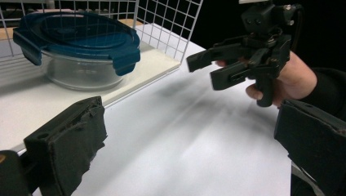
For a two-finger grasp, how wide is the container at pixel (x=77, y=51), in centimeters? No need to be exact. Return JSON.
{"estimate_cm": 14}

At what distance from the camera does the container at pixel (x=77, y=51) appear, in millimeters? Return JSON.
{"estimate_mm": 208}

